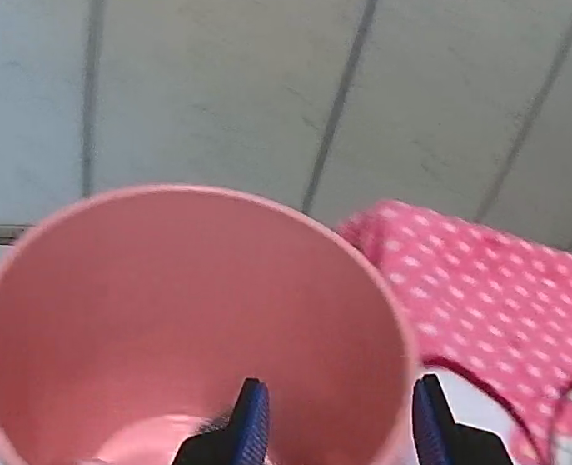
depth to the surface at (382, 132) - 87.5 centimetres
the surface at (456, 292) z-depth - 30.8 centimetres
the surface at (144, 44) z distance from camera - 69.2 centimetres
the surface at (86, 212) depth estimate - 28.7 centimetres
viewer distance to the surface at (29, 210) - 82.4 centimetres
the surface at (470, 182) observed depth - 98.6 centimetres
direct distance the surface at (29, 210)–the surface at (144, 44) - 35.8 centimetres
